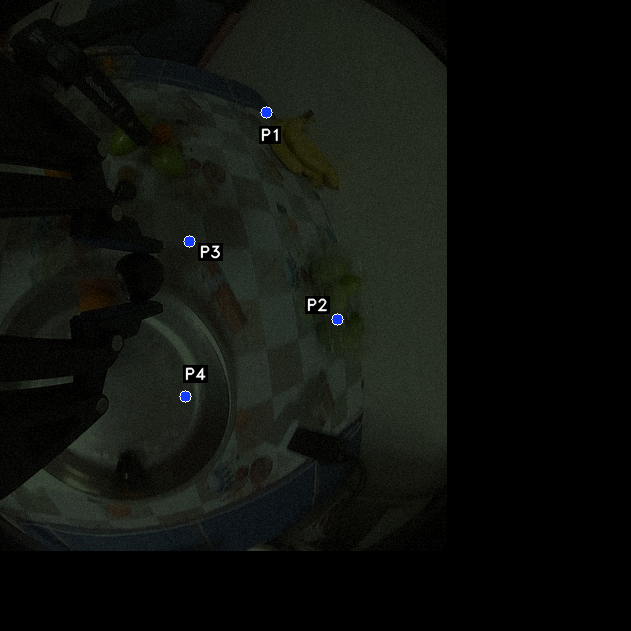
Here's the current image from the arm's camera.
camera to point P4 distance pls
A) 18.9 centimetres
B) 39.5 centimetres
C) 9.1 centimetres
A)
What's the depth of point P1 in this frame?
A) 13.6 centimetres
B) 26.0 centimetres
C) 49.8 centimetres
C)
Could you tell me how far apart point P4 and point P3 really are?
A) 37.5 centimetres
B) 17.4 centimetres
B)
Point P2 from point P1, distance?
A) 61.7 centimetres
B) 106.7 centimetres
A)
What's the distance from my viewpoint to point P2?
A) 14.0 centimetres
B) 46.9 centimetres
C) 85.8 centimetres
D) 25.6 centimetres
D)
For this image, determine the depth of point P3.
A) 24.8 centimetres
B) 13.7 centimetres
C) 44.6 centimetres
A)
